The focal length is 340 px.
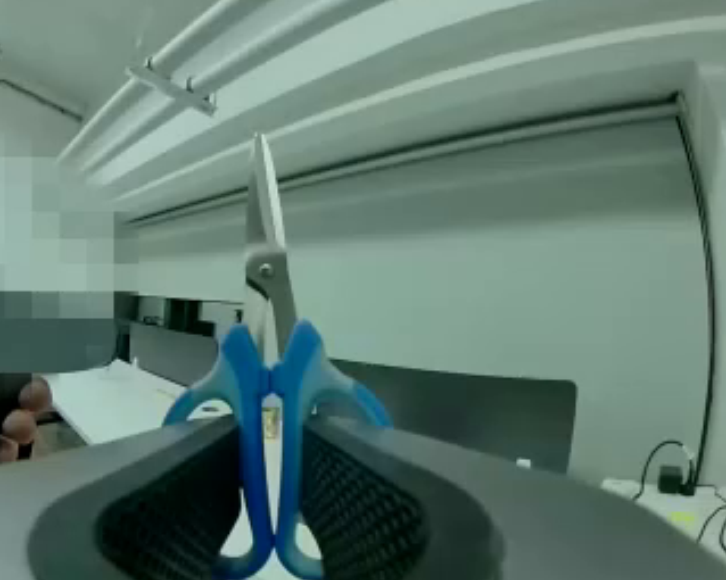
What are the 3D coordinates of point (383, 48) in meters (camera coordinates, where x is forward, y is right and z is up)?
(1.055, 0.105, 0.836)

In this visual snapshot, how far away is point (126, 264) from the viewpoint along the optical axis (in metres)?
2.43

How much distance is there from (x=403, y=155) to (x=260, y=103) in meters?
0.67

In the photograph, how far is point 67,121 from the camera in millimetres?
2709

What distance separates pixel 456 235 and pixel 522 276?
0.867ft

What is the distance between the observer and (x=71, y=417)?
79.4 centimetres

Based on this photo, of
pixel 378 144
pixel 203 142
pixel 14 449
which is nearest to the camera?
pixel 14 449

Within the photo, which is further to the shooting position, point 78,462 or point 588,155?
point 588,155

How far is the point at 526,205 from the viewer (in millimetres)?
1117

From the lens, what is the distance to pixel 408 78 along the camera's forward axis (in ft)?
3.76

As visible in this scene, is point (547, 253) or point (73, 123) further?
point (73, 123)

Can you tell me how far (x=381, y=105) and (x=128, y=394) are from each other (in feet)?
4.91

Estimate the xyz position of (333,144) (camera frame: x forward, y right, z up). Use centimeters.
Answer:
(130.9, -10.4, 58.5)

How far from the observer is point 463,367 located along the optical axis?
1.17 m

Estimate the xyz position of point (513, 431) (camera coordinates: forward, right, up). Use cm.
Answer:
(83.5, 38.0, -34.9)

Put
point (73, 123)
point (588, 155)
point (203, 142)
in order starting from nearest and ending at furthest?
point (588, 155) < point (203, 142) < point (73, 123)

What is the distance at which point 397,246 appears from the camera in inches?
52.32

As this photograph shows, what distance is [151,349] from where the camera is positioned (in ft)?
5.19

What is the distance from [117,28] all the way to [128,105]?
1.66 meters

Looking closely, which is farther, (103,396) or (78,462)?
(103,396)

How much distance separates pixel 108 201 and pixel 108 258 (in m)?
0.52

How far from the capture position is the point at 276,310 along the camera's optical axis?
0.12 meters

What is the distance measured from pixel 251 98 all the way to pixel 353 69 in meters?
0.53
